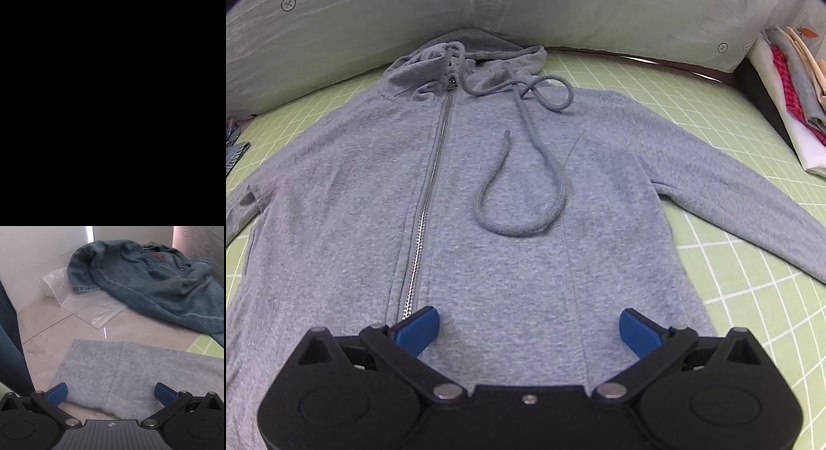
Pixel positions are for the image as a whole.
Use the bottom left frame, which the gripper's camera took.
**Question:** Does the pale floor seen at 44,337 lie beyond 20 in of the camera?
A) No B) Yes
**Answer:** A)

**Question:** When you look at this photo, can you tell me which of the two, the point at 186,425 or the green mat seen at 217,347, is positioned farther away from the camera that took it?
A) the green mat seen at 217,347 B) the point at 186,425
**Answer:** A)

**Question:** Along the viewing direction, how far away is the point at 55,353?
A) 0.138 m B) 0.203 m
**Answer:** B)

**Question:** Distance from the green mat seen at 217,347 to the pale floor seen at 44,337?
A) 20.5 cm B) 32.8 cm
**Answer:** B)

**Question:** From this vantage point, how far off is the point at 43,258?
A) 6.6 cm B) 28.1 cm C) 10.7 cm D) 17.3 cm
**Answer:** B)

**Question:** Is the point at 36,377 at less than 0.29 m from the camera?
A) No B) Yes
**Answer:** B)

